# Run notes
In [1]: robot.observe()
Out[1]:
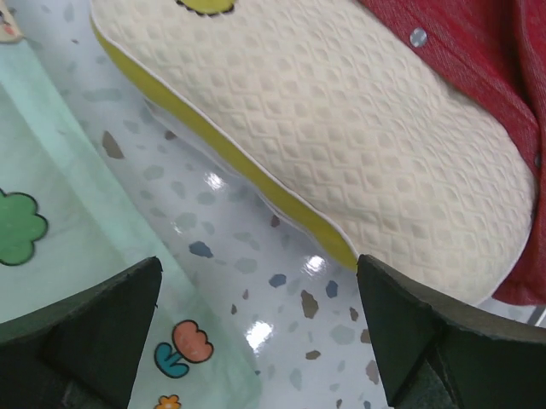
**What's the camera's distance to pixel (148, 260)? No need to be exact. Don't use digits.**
six inches

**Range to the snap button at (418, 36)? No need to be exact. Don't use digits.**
nine inches

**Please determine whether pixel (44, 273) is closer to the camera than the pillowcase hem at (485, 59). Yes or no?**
yes

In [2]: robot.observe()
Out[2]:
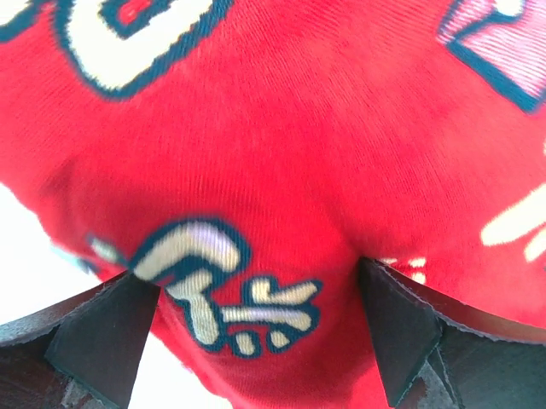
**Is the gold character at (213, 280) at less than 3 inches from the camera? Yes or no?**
no

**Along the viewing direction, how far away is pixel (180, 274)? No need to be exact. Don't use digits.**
five inches

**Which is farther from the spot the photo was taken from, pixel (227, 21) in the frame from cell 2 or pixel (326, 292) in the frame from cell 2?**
pixel (326, 292) in the frame from cell 2

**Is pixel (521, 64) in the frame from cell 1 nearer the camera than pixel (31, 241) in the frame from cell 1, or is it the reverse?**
pixel (31, 241) in the frame from cell 1

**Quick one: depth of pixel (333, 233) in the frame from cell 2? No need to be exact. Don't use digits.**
five inches

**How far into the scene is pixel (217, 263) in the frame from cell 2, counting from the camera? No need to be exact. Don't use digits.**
five inches

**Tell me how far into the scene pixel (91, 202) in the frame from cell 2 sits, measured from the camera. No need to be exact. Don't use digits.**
five inches

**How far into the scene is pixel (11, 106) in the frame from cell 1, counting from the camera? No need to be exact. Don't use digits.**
eight inches

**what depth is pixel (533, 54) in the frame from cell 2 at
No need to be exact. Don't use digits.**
five inches

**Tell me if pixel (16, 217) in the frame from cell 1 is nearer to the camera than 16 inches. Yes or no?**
yes

